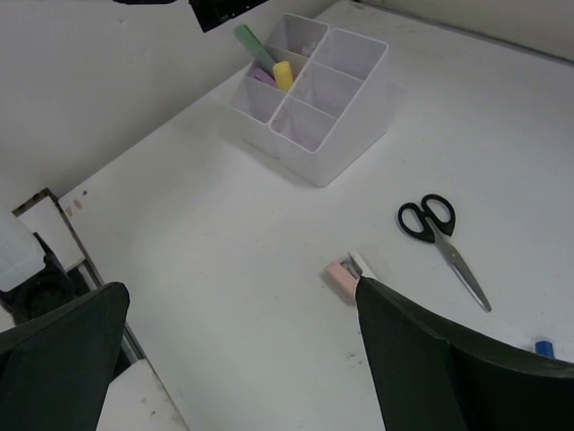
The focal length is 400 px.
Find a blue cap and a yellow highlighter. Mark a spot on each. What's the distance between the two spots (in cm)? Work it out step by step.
Blue cap: pixel (544, 346), depth ~ 35.8 cm
Yellow highlighter: pixel (282, 74), depth ~ 54.9 cm
Gap across the image ~ 39.1 cm
Depth gap = 54.9 - 35.8 = 19.1 cm
Total distance = sqrt(gap across the image**2 + depth gap**2) = sqrt(39.1**2 + 19.1**2) = 43.5 cm
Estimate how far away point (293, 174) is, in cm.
58.9
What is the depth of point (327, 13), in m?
0.813
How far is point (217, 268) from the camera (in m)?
0.533
